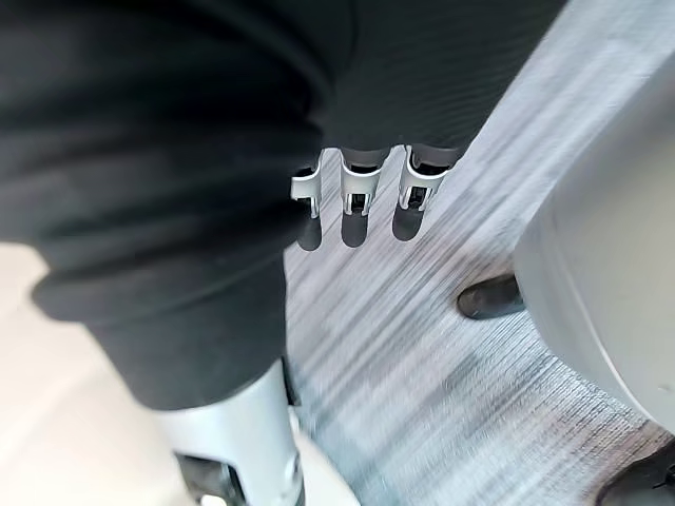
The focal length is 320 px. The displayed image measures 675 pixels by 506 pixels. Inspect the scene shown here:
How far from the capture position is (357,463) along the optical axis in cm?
59.8

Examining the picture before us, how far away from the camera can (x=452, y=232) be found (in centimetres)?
56.6

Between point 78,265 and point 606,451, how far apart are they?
2.136 ft

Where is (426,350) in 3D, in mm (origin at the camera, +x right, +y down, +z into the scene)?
(173, 149, 567)

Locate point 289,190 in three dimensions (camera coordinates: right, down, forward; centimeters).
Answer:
(-0.8, -1.6, 6.5)

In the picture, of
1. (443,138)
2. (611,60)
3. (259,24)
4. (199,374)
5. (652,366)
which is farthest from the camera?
(611,60)

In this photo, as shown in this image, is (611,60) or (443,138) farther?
(611,60)

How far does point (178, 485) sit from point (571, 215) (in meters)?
0.461

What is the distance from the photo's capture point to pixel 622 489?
1.396 feet

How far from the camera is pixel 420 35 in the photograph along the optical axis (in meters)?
0.056

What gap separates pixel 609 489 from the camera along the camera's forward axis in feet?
1.447

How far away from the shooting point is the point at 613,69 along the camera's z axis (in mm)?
489

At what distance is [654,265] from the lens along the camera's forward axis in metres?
0.116

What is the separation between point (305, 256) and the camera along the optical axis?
2.245ft

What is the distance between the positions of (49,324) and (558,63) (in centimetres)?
88.8

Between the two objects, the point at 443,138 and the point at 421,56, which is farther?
the point at 443,138

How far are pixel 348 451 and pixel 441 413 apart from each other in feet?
0.633

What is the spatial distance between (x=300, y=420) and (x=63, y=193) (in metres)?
0.691

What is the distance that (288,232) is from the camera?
2.56 inches

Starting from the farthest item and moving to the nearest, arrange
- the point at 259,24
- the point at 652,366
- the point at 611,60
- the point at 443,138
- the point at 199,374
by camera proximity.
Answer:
the point at 611,60 → the point at 652,366 → the point at 443,138 → the point at 199,374 → the point at 259,24

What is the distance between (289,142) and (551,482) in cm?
64.4

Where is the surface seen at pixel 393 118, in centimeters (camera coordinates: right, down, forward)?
(1.6, -3.7, 7.9)

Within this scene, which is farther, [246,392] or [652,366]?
[652,366]
